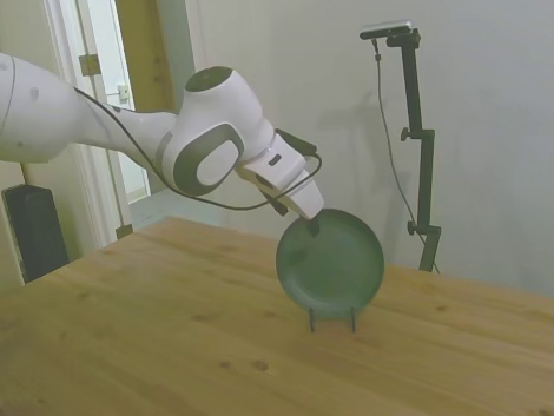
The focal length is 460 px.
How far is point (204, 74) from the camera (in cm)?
63.3
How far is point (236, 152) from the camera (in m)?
0.627
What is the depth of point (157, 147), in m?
0.634
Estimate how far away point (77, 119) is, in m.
0.509
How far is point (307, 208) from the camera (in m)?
0.684
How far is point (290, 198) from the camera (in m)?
0.668
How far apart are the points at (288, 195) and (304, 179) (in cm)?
3.4
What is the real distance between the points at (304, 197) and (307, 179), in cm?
2.6
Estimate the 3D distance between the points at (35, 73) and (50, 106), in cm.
3.7
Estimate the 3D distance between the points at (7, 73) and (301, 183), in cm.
40.4
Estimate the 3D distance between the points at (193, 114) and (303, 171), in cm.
18.6
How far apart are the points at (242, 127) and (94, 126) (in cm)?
19.9
